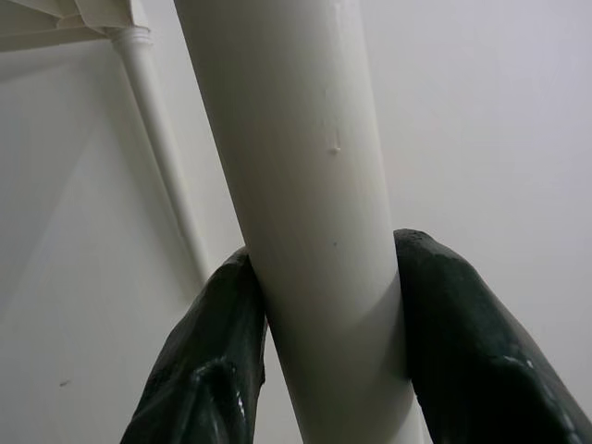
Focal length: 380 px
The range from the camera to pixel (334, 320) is 7.2 centimetres.
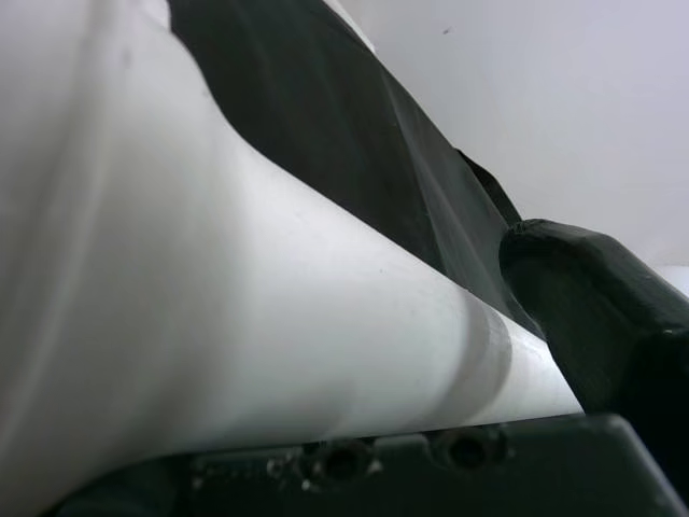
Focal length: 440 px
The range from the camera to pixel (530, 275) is 8.6 centimetres.
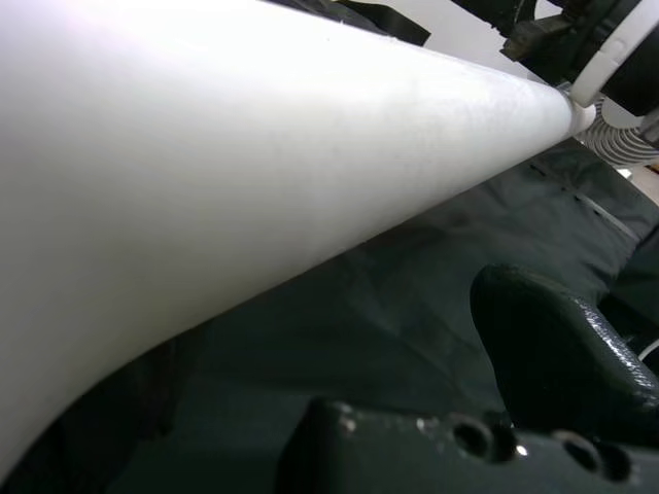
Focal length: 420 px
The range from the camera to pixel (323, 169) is 7.0 centimetres.
